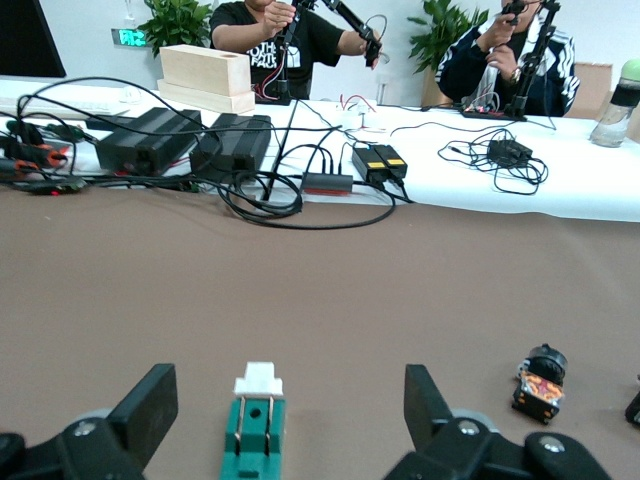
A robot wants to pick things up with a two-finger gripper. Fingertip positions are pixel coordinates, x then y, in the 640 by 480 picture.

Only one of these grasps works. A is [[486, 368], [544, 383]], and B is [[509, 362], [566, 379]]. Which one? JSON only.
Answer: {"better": "B", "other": "finger_hits_object"}

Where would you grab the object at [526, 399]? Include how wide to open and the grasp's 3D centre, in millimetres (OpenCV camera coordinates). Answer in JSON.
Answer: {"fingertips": [[506, 371], [568, 398]], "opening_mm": 57, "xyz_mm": [209, 138, 377]}

